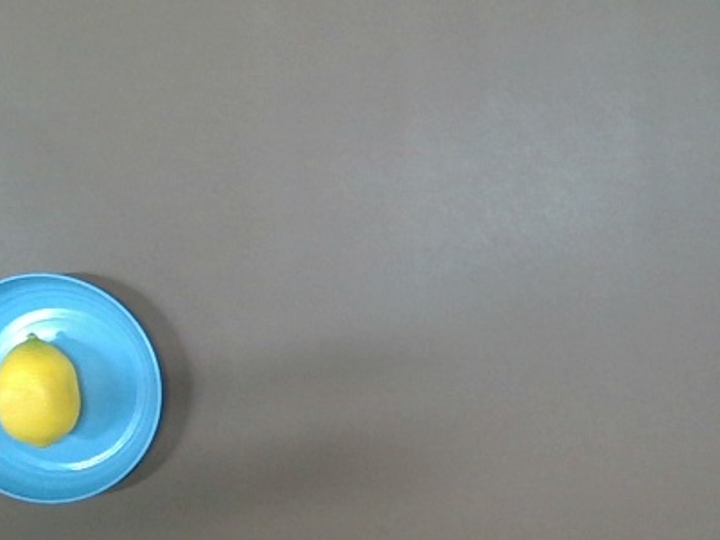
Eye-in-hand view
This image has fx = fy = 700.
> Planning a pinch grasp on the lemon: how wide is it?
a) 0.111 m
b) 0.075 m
b
